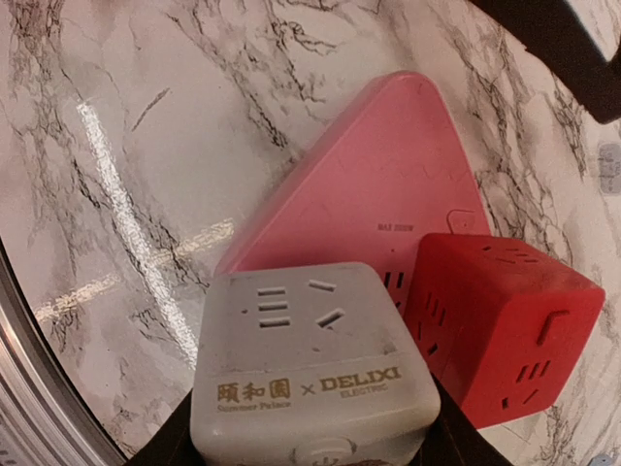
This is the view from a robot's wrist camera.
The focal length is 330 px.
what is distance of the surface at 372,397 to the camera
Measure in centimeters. Roughly 6.2 cm
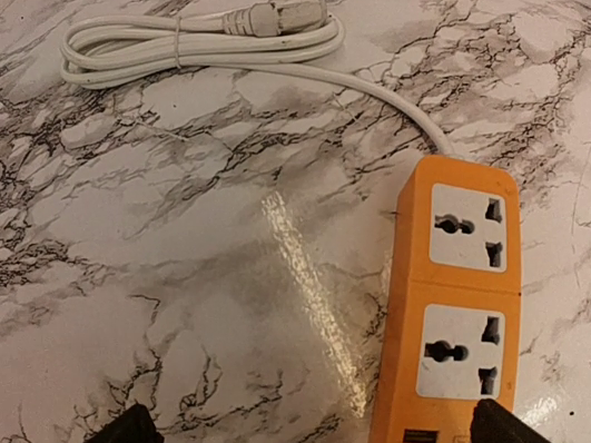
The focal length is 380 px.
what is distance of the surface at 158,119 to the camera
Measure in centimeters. Roughly 20.0 cm
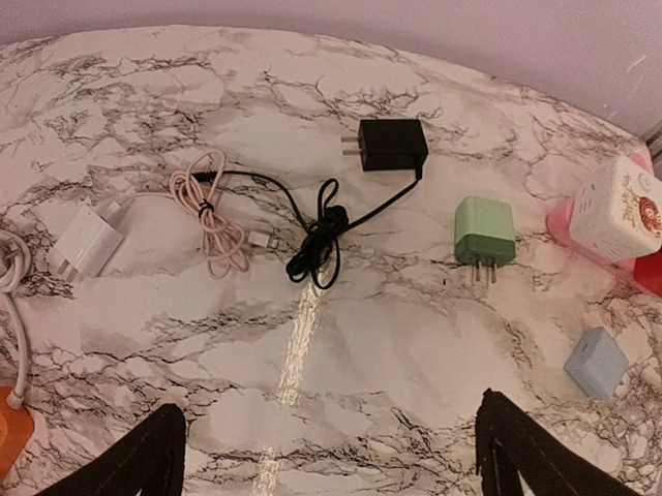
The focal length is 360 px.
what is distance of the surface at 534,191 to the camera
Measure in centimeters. Roughly 27.7 cm
